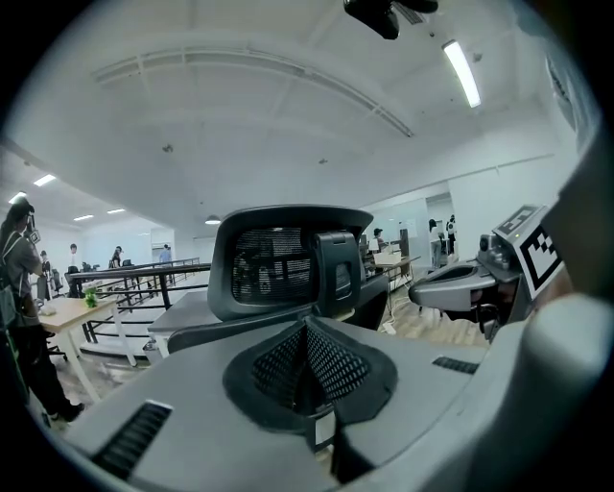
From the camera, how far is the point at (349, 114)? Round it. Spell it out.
Two hundred fifteen centimetres
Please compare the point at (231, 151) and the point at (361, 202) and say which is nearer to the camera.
The point at (231, 151)
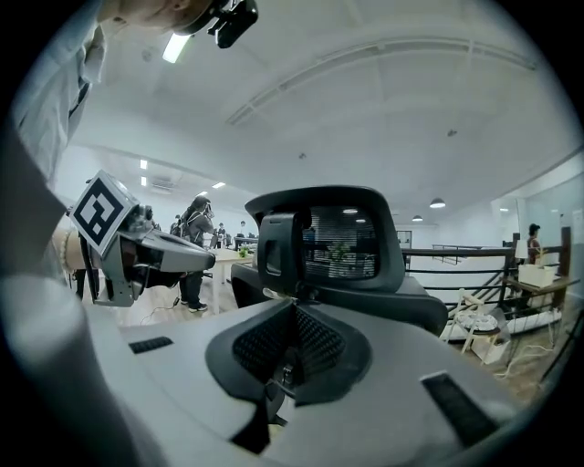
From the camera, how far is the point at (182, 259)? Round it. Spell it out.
Thirteen centimetres
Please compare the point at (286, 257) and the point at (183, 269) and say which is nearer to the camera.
The point at (183, 269)
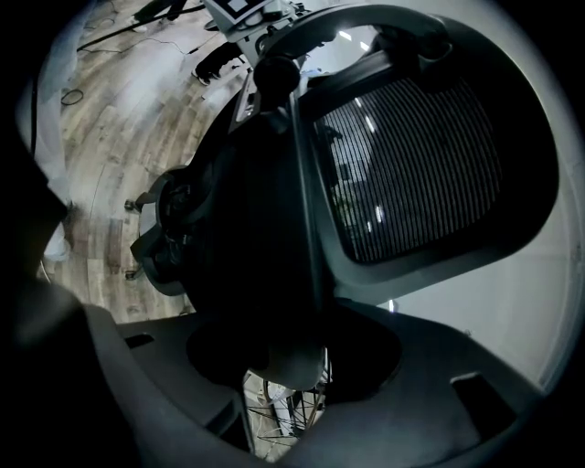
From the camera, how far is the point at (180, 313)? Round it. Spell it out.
Seventy centimetres
